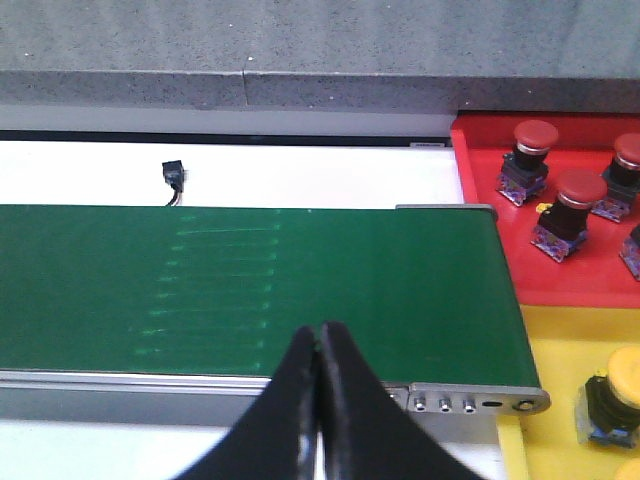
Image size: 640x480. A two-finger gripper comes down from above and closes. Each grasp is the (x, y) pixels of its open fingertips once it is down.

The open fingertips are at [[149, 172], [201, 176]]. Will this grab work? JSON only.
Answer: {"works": true}

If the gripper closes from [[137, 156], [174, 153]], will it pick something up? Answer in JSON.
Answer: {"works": false, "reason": "misses"}

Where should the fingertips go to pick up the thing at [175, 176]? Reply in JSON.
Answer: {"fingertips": [[156, 182], [193, 175]]}

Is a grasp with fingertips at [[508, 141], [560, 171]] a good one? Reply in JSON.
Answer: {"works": true}

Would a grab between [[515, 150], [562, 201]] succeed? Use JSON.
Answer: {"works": false, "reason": "blocked"}

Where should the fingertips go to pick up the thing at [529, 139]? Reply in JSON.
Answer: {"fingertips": [[496, 150], [561, 164]]}

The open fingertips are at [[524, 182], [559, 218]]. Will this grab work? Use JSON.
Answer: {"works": false, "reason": "finger_hits_object"}

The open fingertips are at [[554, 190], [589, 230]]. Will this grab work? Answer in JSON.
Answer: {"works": true}

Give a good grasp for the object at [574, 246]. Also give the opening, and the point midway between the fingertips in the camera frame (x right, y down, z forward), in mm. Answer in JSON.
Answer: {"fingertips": [[526, 219], [612, 199]], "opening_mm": 80, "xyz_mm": [210, -16, 412]}

